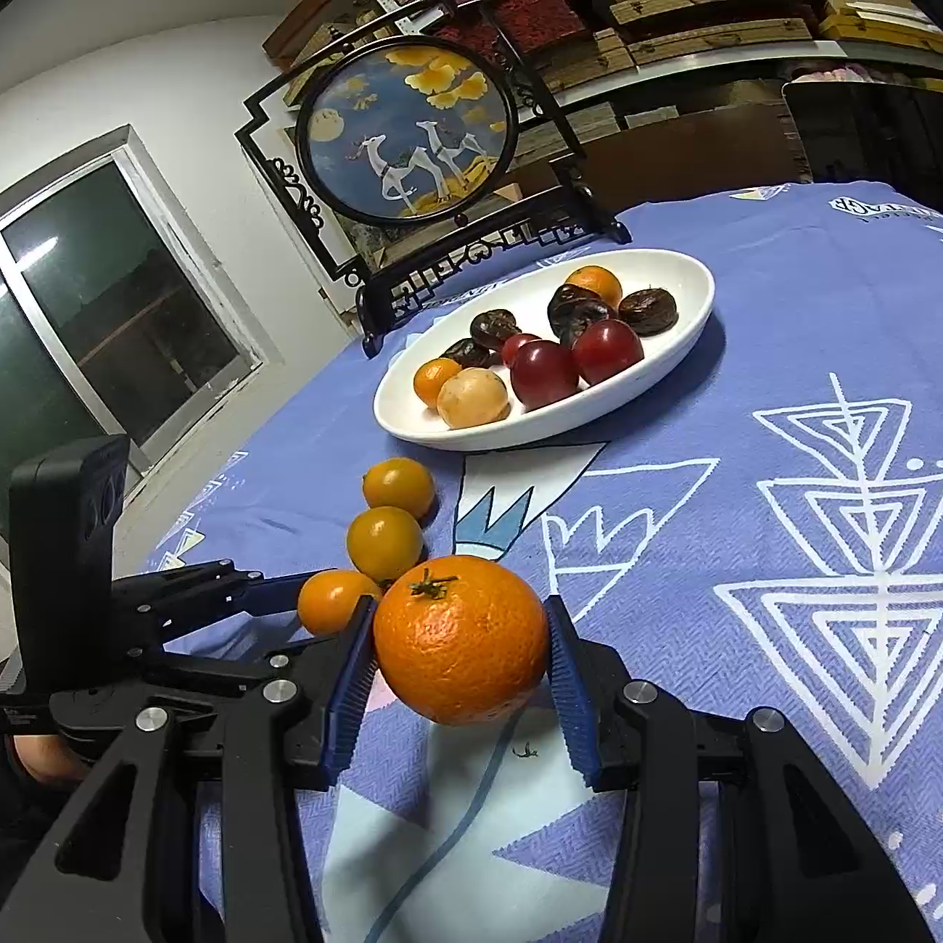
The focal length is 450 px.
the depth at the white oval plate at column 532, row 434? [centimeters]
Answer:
Estimated at 22cm.
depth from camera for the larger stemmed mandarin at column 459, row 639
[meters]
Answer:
Roughly 0.09m from the viewpoint.
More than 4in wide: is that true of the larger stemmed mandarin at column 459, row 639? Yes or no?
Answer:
No
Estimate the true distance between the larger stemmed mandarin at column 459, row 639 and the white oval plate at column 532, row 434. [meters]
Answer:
Estimated: 0.14m.
